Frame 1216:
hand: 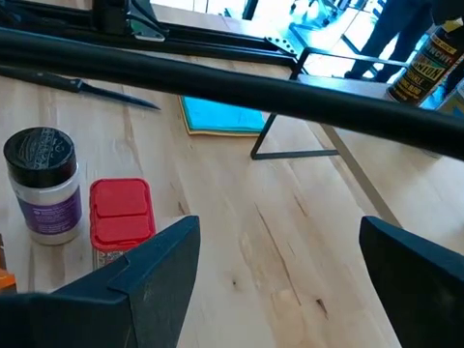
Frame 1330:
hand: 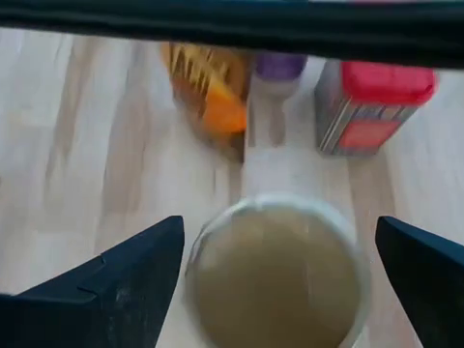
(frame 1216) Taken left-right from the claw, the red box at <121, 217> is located 11.3 cm to the left.
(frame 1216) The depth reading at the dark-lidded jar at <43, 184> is 23.0 cm.
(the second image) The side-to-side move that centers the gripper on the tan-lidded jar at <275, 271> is 0.3 cm to the left.
